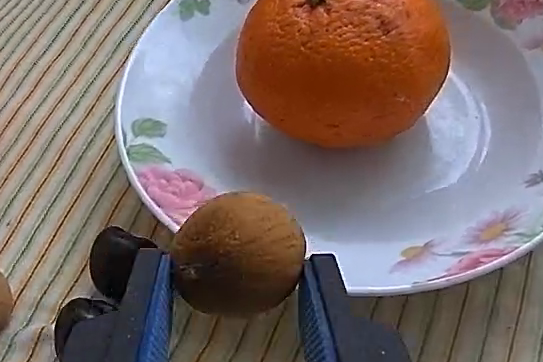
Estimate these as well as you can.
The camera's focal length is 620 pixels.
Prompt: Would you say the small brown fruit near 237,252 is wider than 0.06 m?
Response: No.

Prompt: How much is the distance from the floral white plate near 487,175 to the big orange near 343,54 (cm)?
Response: 6.8 cm.

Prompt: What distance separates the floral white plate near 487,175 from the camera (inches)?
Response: 7.8 in.

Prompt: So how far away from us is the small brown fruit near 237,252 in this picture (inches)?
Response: 4.4 in.

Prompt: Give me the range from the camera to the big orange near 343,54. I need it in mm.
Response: 186 mm.

